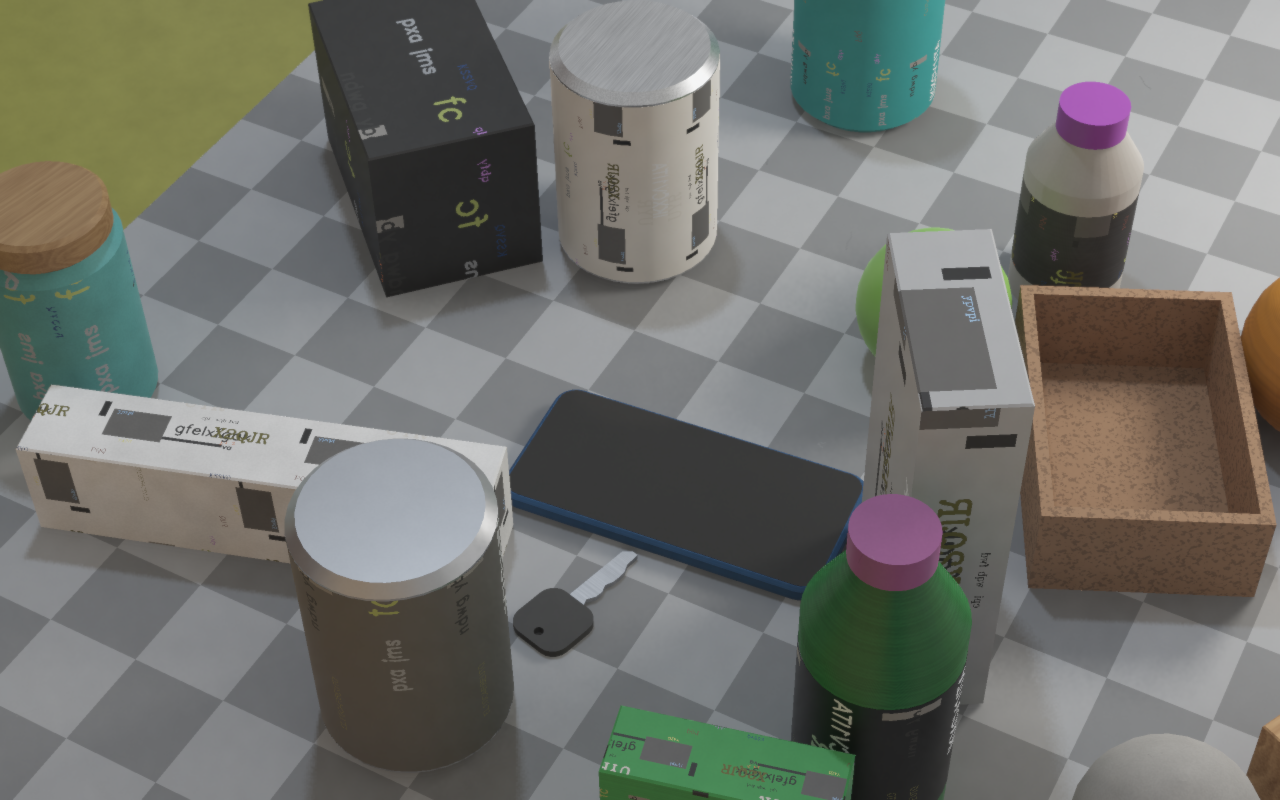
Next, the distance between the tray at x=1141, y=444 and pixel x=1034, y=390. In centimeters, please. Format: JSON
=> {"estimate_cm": 6.6}
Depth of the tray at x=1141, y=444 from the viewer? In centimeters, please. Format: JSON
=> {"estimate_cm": 89.6}
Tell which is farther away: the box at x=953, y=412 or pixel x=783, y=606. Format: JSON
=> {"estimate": "pixel x=783, y=606"}
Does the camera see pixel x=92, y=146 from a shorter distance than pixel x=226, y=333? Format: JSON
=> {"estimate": false}
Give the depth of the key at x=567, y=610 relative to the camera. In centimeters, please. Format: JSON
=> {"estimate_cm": 83.7}
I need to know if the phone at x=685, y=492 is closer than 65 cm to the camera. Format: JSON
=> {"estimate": false}
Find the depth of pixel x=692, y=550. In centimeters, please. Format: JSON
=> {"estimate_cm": 85.2}
